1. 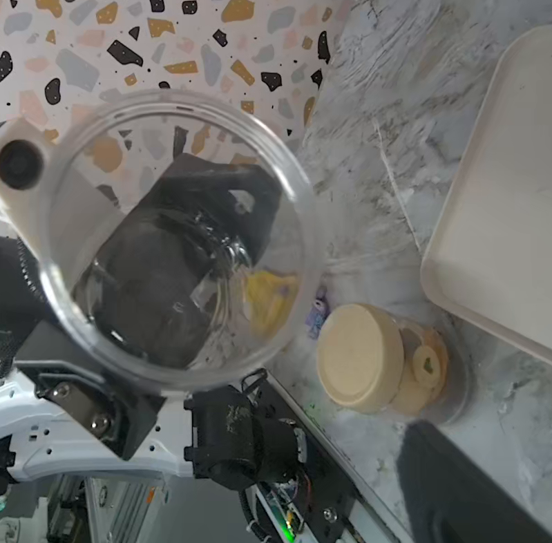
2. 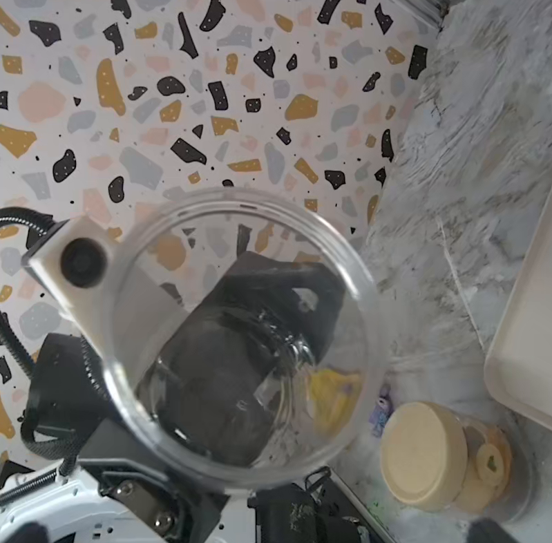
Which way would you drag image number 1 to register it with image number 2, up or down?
down

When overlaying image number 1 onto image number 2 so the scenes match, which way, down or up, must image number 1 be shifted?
down

